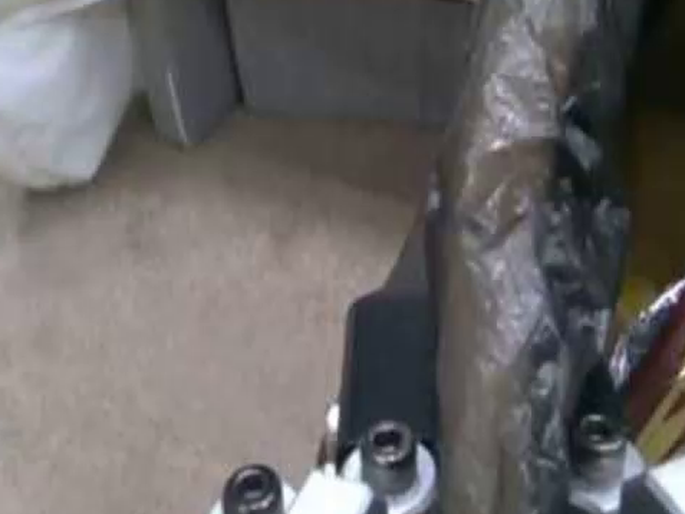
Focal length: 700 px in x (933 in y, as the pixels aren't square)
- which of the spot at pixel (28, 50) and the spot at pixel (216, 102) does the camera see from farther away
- Of the two, the spot at pixel (28, 50) and the spot at pixel (216, 102), the farther is the spot at pixel (216, 102).
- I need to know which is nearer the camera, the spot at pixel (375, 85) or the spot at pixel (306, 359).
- The nearer to the camera, of the spot at pixel (375, 85) and the spot at pixel (306, 359), is the spot at pixel (306, 359).
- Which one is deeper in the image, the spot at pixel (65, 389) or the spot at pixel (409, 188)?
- Looking at the spot at pixel (409, 188) and the spot at pixel (65, 389), the one further back is the spot at pixel (409, 188).
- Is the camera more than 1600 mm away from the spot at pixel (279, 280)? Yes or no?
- No
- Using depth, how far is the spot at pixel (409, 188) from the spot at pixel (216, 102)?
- The real-world distance between the spot at pixel (409, 188) and the spot at pixel (216, 102) is approximately 251 mm.
